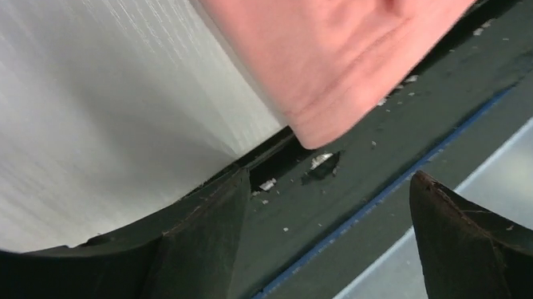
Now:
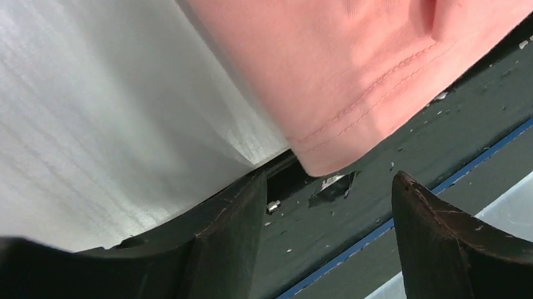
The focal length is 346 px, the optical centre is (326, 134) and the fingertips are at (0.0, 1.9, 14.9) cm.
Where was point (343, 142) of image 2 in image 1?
[332, 115]
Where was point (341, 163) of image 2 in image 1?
[333, 133]
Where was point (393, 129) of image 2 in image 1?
[374, 103]
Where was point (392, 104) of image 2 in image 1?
[372, 79]
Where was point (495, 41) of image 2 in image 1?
[452, 20]
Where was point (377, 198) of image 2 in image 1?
[362, 176]
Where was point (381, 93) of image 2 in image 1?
[362, 68]
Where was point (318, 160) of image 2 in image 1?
[313, 132]
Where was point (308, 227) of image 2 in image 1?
[302, 206]
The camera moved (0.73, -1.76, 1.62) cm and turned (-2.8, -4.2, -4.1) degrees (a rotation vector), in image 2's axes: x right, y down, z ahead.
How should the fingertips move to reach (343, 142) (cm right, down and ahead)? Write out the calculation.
Match in image 1: (332, 115)
Lens distortion: small
Without the rotation = (332, 115) rotated by (2.8, 4.2, 4.1) degrees = (359, 99)
Parallax in y = 99 - 142 = -43 px
Pixels from centre = 99 - 134 = -35 px
Depth = (focal length * move down - pixels from centre * move ahead) / parallax = (346 * (-1.76) - (-35) * 1.62) / (-43) = (-608.96 - (-56.7)) / (-43) = -552.26 / (-43) = 12.8 cm
Right of the camera = (x - centre x) * depth / focal length = (343 - 326) * 12.8 / 346 = 0.6 cm
Down from the camera = (y - centre y) * depth / focal length = (142 - 134) * 12.8 / 346 = 0.3 cm
Offset = (right, down, depth) - fingertips = (0.6, 0.3, 12.8) - (0.0, 1.9, 14.9) = (0.6, -1.6, -2.1) cm
Would closing now pinch that exact spot? no
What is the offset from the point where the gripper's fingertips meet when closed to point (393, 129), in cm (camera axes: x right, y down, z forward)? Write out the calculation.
Match in image 1: (374, 103)
Lens distortion: small
Without the rotation = (374, 103) rotated by (2.8, 4.2, 4.1) degrees = (403, 90)
Parallax in y = 90 - 129 = -39 px
Pixels from centre = 90 - 134 = -44 px
Depth = (focal length * move down - pixels from centre * move ahead) / parallax = (346 * (-1.76) - (-44) * 1.62) / (-39) = (-608.96 - (-71.28)) / (-39) = -537.68 / (-39) = 13.8 cm
Right of the camera = (x - centre x) * depth / focal length = (393 - 326) * 13.8 / 346 = 2.7 cm
Down from the camera = (y - centre y) * depth / focal length = (129 - 134) * 13.8 / 346 = -0.2 cm
Offset = (right, down, depth) - fingertips = (2.7, -0.2, 13.8) - (0.0, 1.9, 14.9) = (2.7, -2.1, -1.1) cm
Would closing now pinch that exact spot? no
